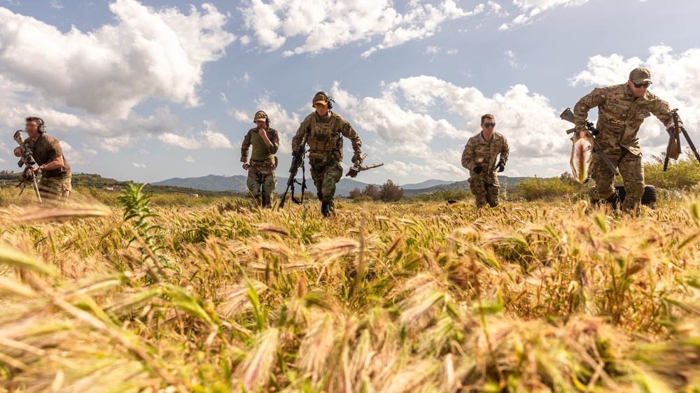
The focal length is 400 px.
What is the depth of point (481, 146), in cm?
623.0
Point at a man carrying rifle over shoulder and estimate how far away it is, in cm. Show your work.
Pixel: (621, 133)
Endpoints: (622, 208), (633, 69)
Size in the image = √((633 - 622)² + (208 - 69)²) = 139 px
Actual size ≈ 158.3 cm
Depth = focal length · actual size / size in the image = 400 · 158.3 / 139 = 455.5 cm
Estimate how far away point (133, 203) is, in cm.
193.6
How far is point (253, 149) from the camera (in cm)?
681.9
